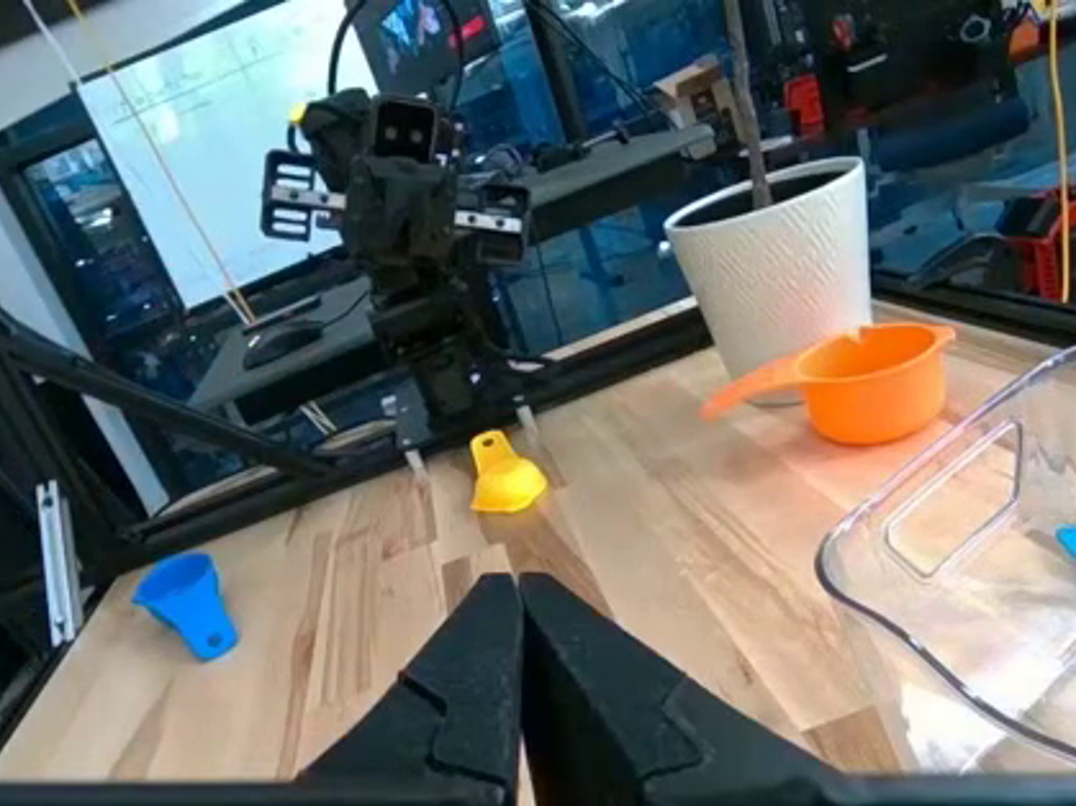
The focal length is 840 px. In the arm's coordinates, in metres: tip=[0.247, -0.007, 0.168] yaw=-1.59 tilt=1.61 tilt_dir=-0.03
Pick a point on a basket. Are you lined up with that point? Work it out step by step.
Basket: pixel (1046, 578)
Going straight down, the gripper lands: below the image
Gap right in the image ≈ 0.188 m
Gap up in the image ≈ 0.212 m
Image right, in the arm's axes = (cos(yaw), sin(yaw)) = (cos(-1.59), sin(-1.59)) = (-0.019, -1.000)
Image up, in the arm's axes = (-sin(yaw), cos(yaw)) = (1.000, -0.019)
Move = gap right × image right + gap up × image up = 0.188 × (-0.019, -1.000) + 0.212 × (1.000, -0.019) = (0.208, -0.192) m
New position = tip + move = (0.247, -0.007) + (0.208, -0.192) = (0.455, -0.199) m
Distance to move = √(0.208² + (-0.192)²) = 0.283 m
Lined up (within 0.02 m)? 0.283 ≥ 0.02, so no
